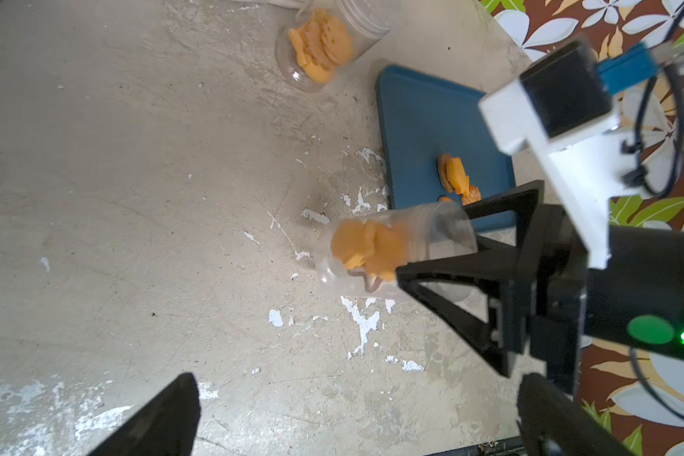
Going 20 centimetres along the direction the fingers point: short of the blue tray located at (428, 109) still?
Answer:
yes
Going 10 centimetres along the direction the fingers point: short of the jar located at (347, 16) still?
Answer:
yes
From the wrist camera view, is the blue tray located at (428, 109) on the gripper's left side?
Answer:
no
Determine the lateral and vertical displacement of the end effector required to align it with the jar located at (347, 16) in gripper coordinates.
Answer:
0.9 centimetres to the left, 9.9 centimetres up
